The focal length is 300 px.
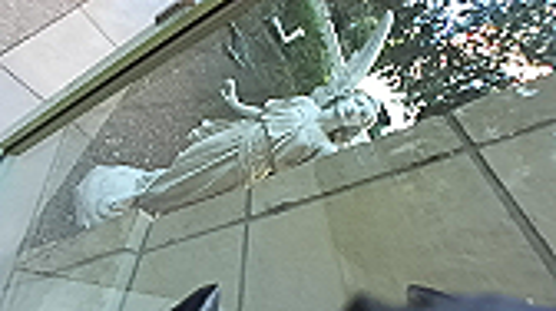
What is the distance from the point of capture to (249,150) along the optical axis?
2.850 ft

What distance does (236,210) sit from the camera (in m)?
0.676

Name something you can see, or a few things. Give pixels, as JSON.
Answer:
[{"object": "pale winged statue", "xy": [239, 153]}]
